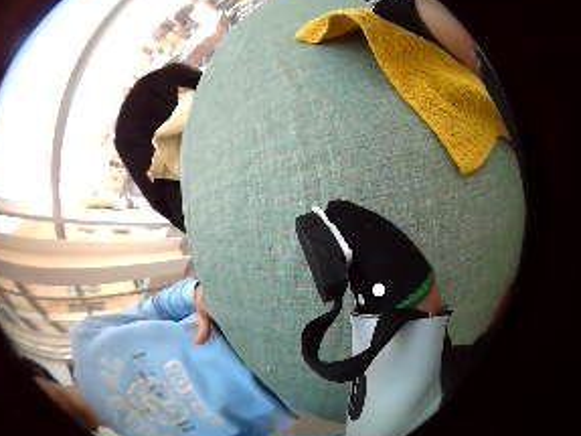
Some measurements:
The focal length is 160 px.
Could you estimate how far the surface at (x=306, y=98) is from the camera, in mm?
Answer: 133
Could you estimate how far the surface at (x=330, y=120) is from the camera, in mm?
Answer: 126
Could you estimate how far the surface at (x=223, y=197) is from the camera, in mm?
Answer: 172
